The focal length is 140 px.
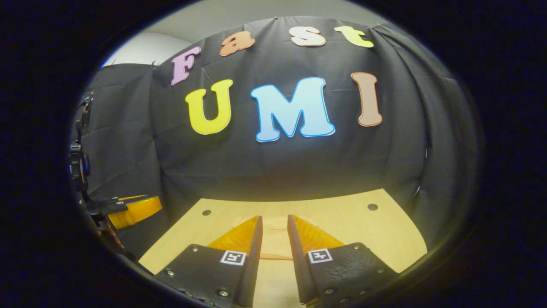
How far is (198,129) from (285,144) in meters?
0.563

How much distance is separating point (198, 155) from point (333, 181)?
84.8cm

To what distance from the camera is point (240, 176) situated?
0.790 metres

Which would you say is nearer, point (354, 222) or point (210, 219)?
point (354, 222)

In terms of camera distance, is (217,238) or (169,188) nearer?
(217,238)

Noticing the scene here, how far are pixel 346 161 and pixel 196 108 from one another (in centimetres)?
98.5

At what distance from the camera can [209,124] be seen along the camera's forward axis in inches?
29.75

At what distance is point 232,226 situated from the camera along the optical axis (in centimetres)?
54.8

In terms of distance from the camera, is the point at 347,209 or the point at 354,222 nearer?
the point at 354,222

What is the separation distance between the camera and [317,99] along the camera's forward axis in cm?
63.1

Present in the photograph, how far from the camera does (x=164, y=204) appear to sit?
2.779 ft

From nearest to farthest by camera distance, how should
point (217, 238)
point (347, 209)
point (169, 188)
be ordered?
1. point (217, 238)
2. point (347, 209)
3. point (169, 188)

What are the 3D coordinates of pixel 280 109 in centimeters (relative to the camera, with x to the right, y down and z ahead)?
(3.2, -28.4, 68.0)

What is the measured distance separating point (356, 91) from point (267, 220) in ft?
2.925

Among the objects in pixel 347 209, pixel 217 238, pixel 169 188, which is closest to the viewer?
pixel 217 238

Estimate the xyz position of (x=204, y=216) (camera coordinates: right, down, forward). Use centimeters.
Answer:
(-38.4, 37.1, 62.3)

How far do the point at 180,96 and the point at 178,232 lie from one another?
1041mm

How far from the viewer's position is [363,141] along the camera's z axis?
60.4cm

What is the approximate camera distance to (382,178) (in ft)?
1.996

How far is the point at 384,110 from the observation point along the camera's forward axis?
54.2 cm

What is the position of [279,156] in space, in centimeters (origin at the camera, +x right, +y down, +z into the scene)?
(2.8, -0.5, 72.2)

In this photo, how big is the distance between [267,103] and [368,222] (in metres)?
0.834

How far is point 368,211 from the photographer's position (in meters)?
0.499
